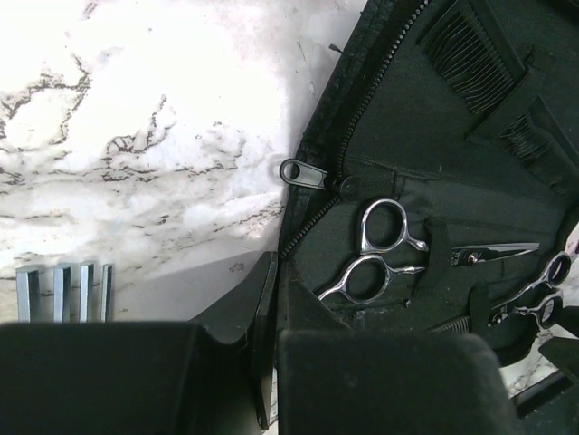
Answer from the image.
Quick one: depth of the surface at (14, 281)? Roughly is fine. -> 4 inches.
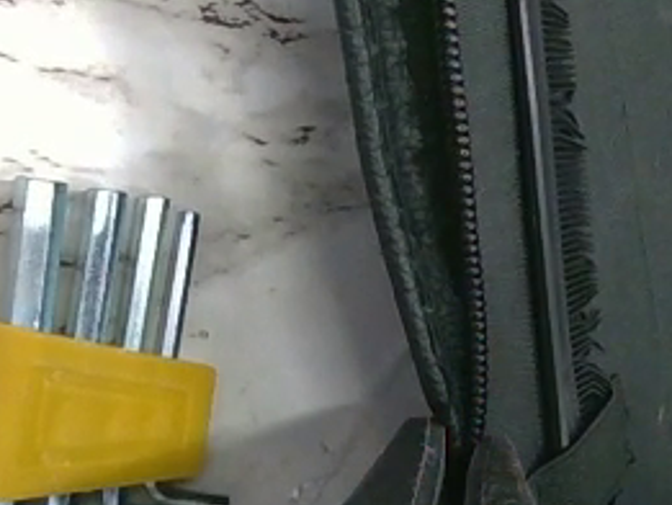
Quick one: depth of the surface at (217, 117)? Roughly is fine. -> 6 inches.
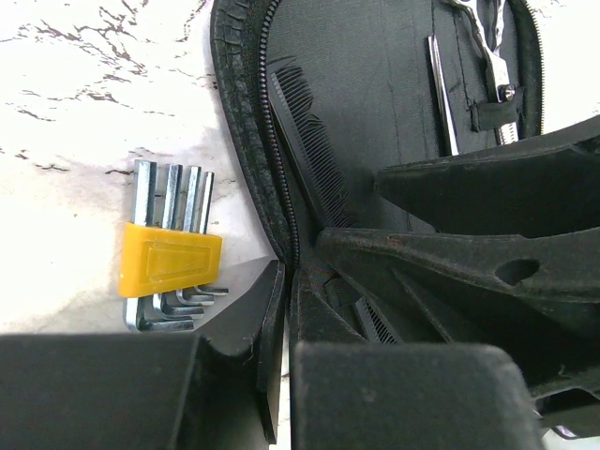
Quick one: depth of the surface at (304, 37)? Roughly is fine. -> 5 inches.
